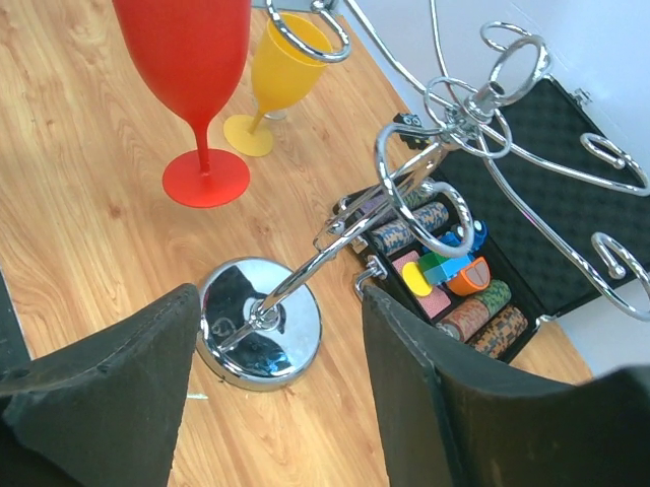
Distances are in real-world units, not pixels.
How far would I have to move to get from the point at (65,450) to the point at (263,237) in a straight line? 19 inches
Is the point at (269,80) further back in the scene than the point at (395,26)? nope
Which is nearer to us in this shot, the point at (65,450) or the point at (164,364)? the point at (65,450)
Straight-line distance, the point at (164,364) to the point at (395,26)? 34 inches
